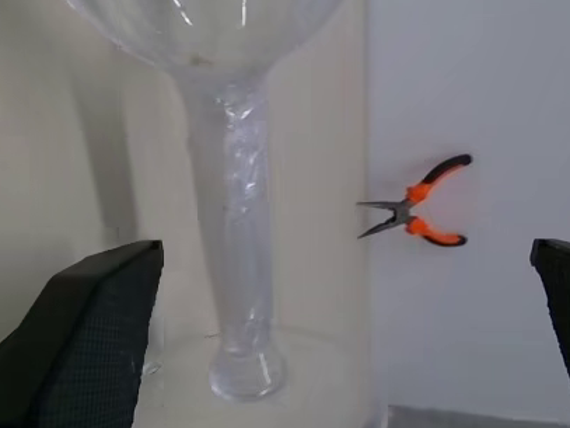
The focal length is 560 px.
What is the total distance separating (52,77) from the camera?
101 millimetres

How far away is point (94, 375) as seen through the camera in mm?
71

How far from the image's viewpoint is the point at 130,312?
85 millimetres

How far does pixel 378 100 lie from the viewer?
619mm

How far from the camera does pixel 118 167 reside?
126mm

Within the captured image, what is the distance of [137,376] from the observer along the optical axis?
0.092m

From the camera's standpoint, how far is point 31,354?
0.063m
